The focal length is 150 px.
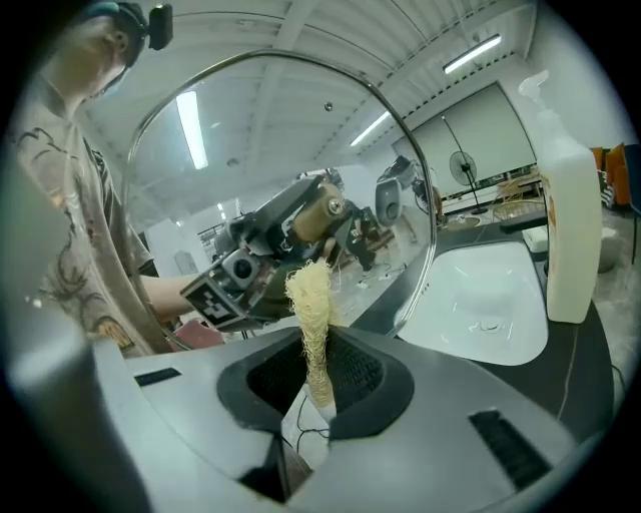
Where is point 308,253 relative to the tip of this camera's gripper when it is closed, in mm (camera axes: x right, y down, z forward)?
(-3, -51, 43)

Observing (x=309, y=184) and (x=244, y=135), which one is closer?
(x=309, y=184)

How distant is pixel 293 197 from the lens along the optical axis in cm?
14.0

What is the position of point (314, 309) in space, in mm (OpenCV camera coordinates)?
(-3, 36, 92)

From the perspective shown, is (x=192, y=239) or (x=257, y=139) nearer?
(x=257, y=139)

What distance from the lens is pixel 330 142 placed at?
3335mm

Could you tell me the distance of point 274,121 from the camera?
201.2 centimetres

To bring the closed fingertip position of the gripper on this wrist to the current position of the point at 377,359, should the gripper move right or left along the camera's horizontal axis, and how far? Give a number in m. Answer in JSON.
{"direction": "right", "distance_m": 0.034}

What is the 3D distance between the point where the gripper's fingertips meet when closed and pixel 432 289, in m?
0.398

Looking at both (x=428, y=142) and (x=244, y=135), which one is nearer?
(x=244, y=135)

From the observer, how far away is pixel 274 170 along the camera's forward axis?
366.0 cm

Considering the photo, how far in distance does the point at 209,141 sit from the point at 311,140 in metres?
2.153

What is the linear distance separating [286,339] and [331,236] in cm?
10.2

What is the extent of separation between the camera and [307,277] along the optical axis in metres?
0.097

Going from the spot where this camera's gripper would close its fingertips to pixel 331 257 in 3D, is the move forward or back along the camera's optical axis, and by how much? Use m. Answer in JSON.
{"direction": "forward", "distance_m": 0.050}

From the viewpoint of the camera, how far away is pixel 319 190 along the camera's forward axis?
0.141m

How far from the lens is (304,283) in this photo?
0.314 ft

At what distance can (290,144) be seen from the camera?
9.363ft

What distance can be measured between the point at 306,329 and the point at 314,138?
3.902 m

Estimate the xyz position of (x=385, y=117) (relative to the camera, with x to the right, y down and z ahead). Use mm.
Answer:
(1366, -2792, 2375)

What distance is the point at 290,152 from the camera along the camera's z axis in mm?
3160

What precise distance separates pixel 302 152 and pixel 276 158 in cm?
68.2

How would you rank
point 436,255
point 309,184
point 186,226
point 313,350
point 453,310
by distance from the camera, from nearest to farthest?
point 313,350 → point 309,184 → point 453,310 → point 436,255 → point 186,226

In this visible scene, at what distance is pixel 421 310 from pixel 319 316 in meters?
0.328

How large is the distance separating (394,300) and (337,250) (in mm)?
328

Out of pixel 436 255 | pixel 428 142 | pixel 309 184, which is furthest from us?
pixel 428 142

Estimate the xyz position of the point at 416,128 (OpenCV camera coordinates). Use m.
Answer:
(2.723, -3.472, 3.106)
